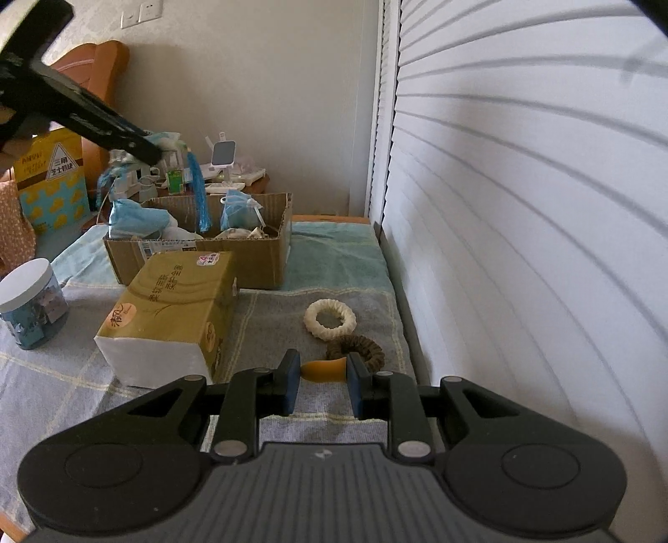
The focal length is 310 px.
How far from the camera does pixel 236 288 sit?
331 millimetres

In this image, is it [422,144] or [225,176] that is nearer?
[422,144]

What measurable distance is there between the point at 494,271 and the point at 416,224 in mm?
175

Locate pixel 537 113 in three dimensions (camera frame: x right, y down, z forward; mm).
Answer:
(102, -82, 105)

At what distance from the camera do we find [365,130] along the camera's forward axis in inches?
34.87

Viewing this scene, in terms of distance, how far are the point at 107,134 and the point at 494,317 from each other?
27.7cm

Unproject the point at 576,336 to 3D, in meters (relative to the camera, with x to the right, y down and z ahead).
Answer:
(0.097, 0.019, 0.089)

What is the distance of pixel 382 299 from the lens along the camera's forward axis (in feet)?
1.086

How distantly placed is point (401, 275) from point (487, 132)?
240 mm

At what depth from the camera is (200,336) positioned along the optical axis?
20.4 centimetres

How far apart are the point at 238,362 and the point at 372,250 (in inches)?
9.89

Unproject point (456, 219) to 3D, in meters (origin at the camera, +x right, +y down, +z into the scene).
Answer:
(0.101, -0.051, 0.217)

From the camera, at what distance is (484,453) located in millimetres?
52

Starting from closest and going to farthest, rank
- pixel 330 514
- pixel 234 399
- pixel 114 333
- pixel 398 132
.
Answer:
pixel 330 514 → pixel 234 399 → pixel 114 333 → pixel 398 132

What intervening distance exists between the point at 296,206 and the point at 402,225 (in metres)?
0.729

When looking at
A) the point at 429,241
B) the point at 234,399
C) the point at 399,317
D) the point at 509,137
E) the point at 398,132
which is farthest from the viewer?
the point at 398,132

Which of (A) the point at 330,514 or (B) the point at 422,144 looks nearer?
(A) the point at 330,514

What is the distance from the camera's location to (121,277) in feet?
1.108

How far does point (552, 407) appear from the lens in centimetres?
9.7

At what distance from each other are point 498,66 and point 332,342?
9.43 inches

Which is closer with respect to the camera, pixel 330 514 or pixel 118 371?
pixel 330 514

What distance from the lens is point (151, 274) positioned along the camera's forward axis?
0.855ft

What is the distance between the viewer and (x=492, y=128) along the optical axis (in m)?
0.150
